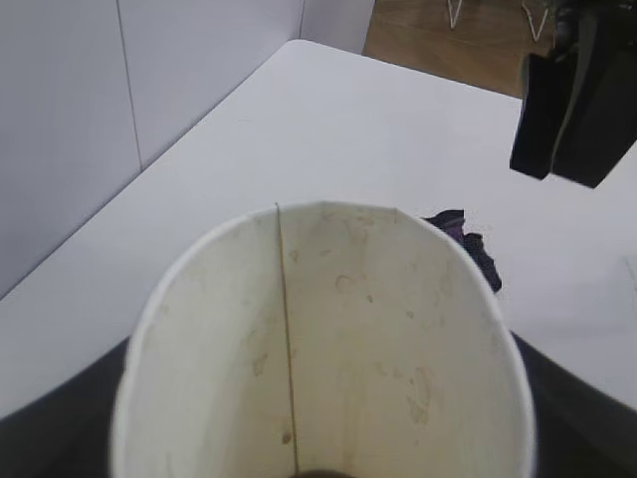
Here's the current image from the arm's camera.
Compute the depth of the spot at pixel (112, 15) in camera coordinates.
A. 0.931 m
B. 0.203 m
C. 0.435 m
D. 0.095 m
C. 0.435 m
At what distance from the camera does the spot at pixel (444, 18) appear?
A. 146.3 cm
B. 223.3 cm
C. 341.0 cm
C. 341.0 cm
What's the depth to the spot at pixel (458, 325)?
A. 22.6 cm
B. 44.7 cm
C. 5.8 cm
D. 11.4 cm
D. 11.4 cm
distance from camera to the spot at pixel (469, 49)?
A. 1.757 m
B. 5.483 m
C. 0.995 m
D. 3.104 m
D. 3.104 m
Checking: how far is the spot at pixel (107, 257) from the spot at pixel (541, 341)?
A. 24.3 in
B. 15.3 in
B. 15.3 in
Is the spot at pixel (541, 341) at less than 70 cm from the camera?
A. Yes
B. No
A. Yes
